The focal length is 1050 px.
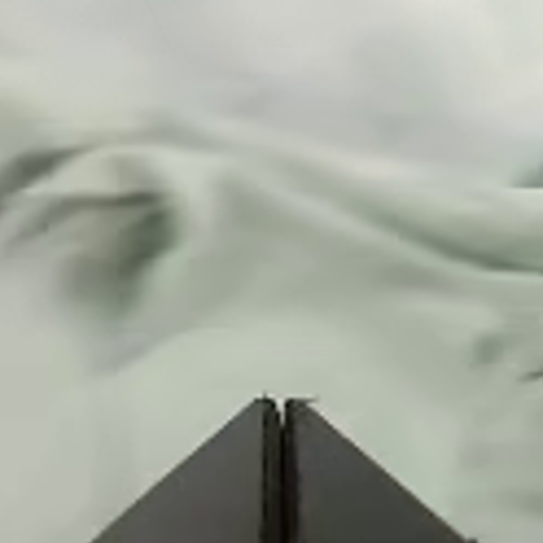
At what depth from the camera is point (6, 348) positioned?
360 millimetres

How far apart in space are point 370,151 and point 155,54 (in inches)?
3.76

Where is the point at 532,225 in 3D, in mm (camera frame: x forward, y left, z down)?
(448, -111, -20)

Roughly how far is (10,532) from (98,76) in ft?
0.53

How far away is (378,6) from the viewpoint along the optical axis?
416 millimetres

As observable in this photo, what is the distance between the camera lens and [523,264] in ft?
1.47

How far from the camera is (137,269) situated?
37.8cm

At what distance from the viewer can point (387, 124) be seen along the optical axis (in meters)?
0.42

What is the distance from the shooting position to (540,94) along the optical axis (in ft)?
1.49

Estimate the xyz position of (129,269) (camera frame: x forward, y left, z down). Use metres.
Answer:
(0.377, 0.051, -0.001)

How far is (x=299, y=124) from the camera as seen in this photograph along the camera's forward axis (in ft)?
1.32

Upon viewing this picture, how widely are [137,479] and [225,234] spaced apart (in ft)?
0.31

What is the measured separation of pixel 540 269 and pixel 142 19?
20.1 cm

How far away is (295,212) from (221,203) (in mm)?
31

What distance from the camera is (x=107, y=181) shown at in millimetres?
371

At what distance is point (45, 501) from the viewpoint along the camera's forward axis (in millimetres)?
368

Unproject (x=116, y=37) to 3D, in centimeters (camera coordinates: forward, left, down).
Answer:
(36.7, 5.4, -8.1)

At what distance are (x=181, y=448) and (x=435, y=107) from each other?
172 millimetres
